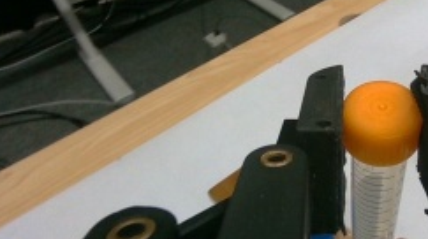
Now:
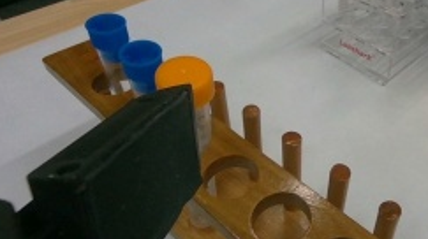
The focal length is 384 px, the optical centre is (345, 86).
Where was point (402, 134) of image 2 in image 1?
out of view
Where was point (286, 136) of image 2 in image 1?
out of view
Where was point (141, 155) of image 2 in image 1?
on the gripper
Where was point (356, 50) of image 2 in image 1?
out of view
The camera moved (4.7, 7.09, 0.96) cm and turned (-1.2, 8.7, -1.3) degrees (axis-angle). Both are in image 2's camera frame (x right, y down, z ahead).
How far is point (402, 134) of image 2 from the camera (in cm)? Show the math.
In image 1: out of view, so can't triangulate
Depth by eye ≈ 30.0 cm
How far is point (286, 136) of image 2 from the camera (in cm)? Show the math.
In image 1: out of view, so can't triangulate
Depth by eye ≈ 19.2 cm
